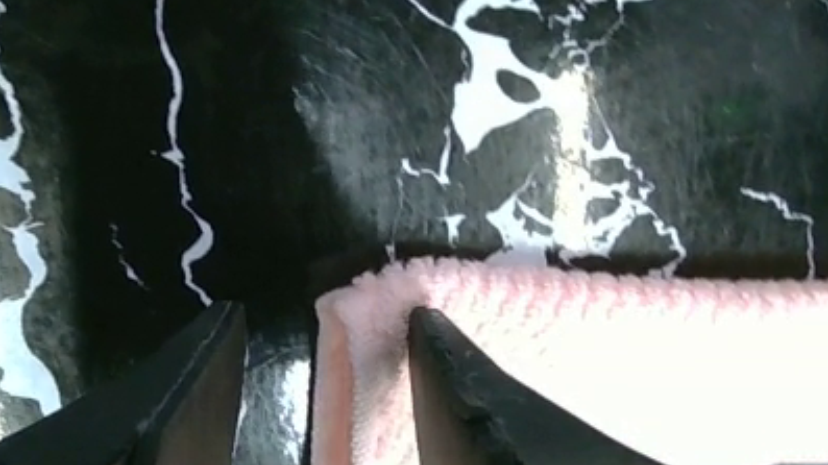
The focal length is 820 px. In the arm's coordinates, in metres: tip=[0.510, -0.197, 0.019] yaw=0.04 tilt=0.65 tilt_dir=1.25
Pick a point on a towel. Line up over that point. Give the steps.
Towel: pixel (728, 378)
Spot straight below the gripper: (314, 321)
Error right in the picture ≈ 0.087 m
Error up in the picture ≈ -0.018 m
Picture right, in the arm's axes = (cos(yaw), sin(yaw)) = (cos(0.04), sin(0.04)) = (0.999, 0.040)
Picture up, in the arm's axes = (-sin(yaw), cos(yaw)) = (-0.040, 0.999)
Move = error right * picture right + error up * picture up = 0.087 * (0.999, 0.040) + (-0.018) * (-0.040, 0.999) = (0.088, -0.015) m
Goal = tip + move = (0.510, -0.197) + (0.088, -0.015) = (0.598, -0.212) m
Length of the move = sqrt(0.088^2 + (-0.015)^2) = 0.089 m
Lined up to begin with (within 0.02 m)? 0.089 >= 0.02, so no
